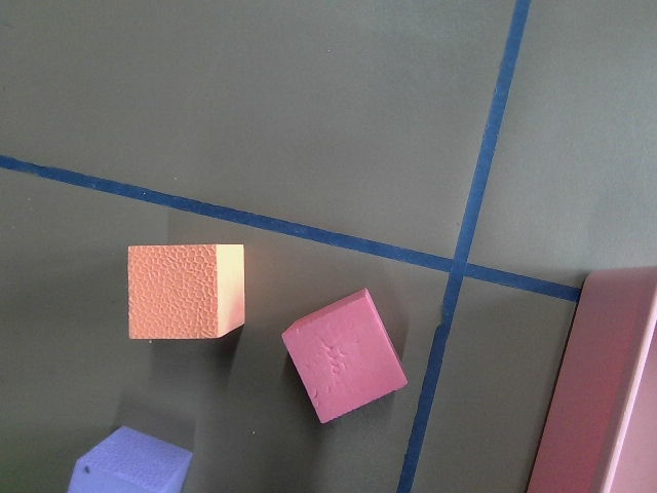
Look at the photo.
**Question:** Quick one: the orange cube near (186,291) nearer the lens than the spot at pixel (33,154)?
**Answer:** Yes.

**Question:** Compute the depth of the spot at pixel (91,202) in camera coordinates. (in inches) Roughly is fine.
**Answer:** The spot at pixel (91,202) sits about 15 in away.

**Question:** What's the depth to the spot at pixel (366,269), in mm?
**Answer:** Around 353 mm.

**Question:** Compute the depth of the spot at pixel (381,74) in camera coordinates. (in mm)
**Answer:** It's roughly 351 mm from the lens.

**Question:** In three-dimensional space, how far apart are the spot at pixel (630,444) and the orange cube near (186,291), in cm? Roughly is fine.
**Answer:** Straight line: 33 cm.

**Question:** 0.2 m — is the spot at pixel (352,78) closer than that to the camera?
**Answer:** No.

